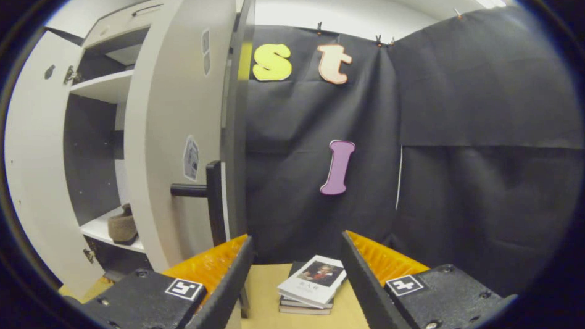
camera to the spot at (x=297, y=281) distance pls
Answer in a sentence. -> The spot at (x=297, y=281) appears at a camera distance of 56 cm.
camera to the spot at (x=153, y=276) distance pls
Answer in a sentence. -> The spot at (x=153, y=276) appears at a camera distance of 6 cm.
camera to the spot at (x=232, y=290) distance pls
Answer in a sentence. -> The spot at (x=232, y=290) appears at a camera distance of 9 cm.
camera to the spot at (x=366, y=261) distance pls
Answer in a sentence. -> The spot at (x=366, y=261) appears at a camera distance of 10 cm.
camera to the spot at (x=368, y=66) distance pls
Answer in a sentence. -> The spot at (x=368, y=66) appears at a camera distance of 92 cm.
camera to the spot at (x=334, y=168) distance pls
Answer in a sentence. -> The spot at (x=334, y=168) appears at a camera distance of 92 cm.
I'd like to know the distance between the spot at (x=334, y=168) and the spot at (x=302, y=123). Answer in a sentence. -> Measured point to point, the spot at (x=334, y=168) and the spot at (x=302, y=123) are 29 cm apart.
